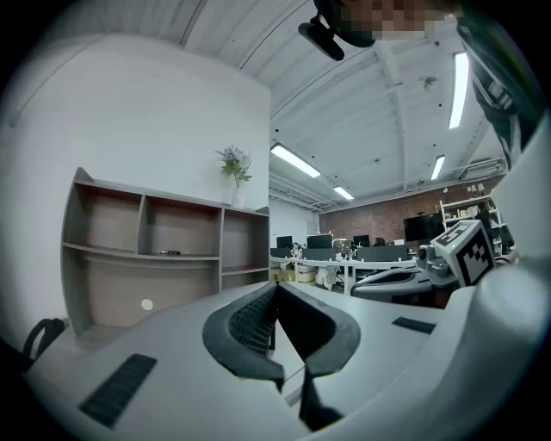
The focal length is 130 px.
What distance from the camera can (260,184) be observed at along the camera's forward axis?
34.84 inches

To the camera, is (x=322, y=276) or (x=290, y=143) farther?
(x=322, y=276)

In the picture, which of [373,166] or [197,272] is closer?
[197,272]

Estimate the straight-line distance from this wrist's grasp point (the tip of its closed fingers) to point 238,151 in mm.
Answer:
637

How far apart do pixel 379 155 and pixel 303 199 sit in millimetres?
2996

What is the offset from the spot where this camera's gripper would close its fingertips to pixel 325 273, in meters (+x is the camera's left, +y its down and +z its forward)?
(-1.077, 1.159, 2.586)

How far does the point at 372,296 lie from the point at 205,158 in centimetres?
86.3

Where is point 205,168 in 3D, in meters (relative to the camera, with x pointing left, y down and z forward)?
(0.394, -0.283, 0.641)

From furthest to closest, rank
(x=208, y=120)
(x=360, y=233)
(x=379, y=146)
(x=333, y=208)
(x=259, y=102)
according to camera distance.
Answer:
(x=333, y=208)
(x=360, y=233)
(x=379, y=146)
(x=259, y=102)
(x=208, y=120)

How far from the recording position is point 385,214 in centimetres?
407.4

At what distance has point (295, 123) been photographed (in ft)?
6.009

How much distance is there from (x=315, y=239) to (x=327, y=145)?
202.5cm

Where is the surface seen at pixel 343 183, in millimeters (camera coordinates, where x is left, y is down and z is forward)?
(-2178, -1153, 3861)

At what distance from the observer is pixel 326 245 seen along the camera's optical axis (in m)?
2.638

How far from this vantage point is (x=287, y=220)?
4.916 m

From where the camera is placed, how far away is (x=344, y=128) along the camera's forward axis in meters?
1.829

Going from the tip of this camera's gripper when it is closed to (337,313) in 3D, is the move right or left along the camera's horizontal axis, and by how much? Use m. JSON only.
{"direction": "right", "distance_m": 0.022}

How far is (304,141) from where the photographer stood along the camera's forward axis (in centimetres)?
223.7

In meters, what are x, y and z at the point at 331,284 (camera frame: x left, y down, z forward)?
(-1.202, 1.443, 2.578)

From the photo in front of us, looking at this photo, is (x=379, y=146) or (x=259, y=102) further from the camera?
(x=379, y=146)

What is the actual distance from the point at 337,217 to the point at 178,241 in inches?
228.97

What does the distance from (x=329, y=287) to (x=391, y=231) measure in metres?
3.458

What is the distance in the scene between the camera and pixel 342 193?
144.87 inches

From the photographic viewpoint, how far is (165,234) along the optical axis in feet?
1.576

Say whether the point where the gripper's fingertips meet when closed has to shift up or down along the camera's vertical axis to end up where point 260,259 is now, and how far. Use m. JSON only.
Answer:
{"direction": "down", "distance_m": 0.177}

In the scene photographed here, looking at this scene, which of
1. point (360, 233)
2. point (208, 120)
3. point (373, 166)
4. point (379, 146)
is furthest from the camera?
point (360, 233)

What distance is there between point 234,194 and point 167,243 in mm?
399
